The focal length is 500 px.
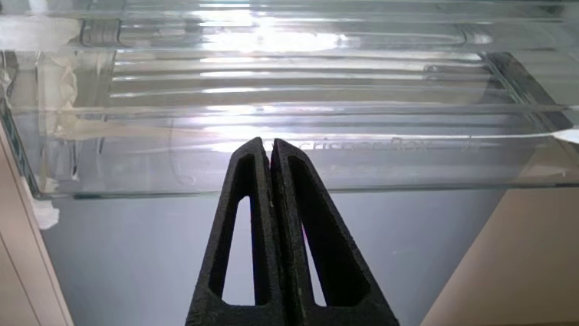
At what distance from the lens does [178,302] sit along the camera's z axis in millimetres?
765

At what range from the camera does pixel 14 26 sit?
0.239 meters

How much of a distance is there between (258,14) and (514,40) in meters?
0.157

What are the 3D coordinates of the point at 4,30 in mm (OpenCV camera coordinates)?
(-147, -69, 238)

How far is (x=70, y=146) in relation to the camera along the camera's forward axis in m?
0.307

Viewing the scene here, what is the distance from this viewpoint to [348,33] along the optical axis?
284 mm

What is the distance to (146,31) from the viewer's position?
0.256 m

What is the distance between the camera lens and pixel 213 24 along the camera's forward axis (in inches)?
10.34

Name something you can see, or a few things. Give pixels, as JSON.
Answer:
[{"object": "clear drawer", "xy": [348, 155]}]

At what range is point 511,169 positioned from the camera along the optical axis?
0.400m

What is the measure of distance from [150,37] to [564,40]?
0.803ft

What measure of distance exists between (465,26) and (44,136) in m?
0.260

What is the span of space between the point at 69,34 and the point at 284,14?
0.114 meters

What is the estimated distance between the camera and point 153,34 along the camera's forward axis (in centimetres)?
25.7

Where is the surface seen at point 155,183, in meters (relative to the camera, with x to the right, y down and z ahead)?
(-0.094, 0.014, 0.330)
